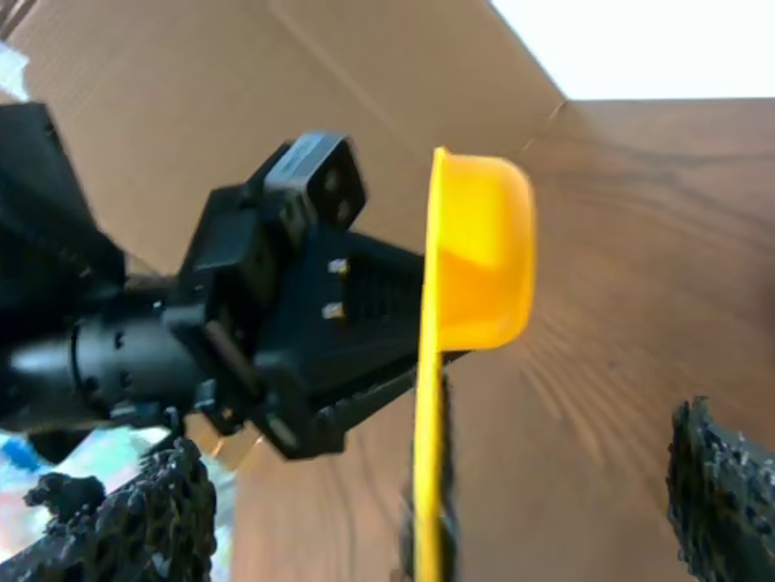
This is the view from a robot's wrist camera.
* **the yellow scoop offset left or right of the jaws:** Right: 16 mm
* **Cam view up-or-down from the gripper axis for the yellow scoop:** Up
